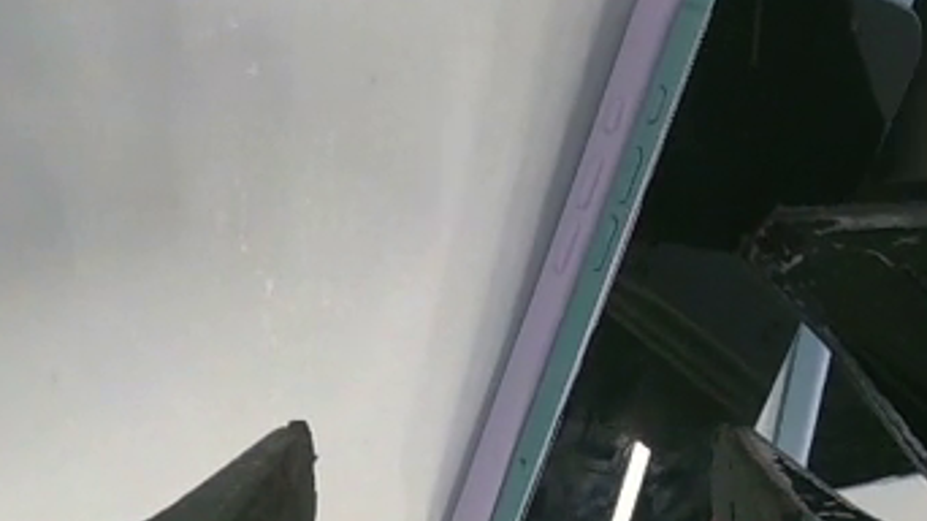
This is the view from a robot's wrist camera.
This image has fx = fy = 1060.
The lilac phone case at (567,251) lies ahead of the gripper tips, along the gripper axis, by 7 centimeters.
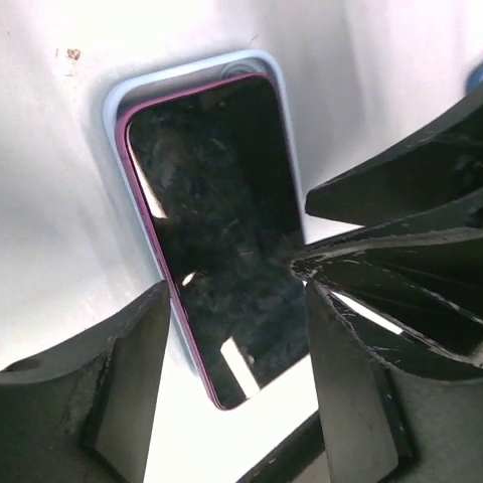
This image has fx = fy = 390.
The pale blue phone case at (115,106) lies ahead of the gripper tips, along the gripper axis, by 5 centimeters.
